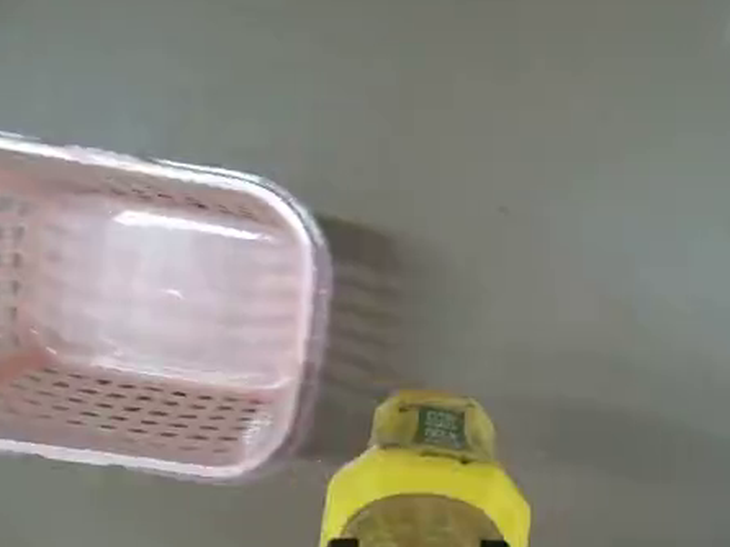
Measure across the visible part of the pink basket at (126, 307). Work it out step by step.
Real size ≈ 19.6 cm
Edges: (94, 463), (134, 159)
Size in the image = √((134 − 94)² + (463 − 159)²) = 307 px
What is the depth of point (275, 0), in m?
0.53
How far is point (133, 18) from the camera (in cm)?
52.4
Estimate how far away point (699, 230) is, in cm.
59.4
